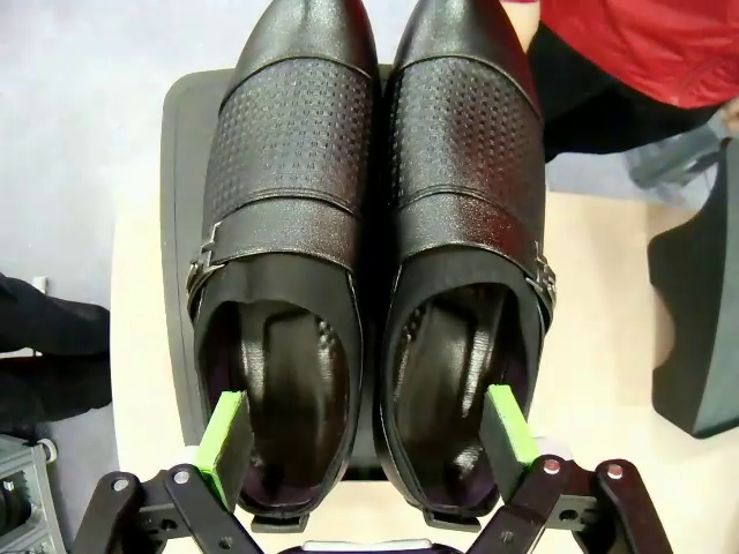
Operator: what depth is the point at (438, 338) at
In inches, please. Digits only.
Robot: 6.4
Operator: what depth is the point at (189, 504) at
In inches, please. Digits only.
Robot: 3.2
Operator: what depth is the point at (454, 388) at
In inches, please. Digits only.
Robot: 6.6
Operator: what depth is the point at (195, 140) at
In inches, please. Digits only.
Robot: 8.4
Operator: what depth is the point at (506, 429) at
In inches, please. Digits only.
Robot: 4.4
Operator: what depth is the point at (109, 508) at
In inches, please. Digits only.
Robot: 3.0
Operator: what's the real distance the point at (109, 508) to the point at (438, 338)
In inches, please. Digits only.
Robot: 5.1
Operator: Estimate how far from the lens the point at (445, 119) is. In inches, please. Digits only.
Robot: 6.6
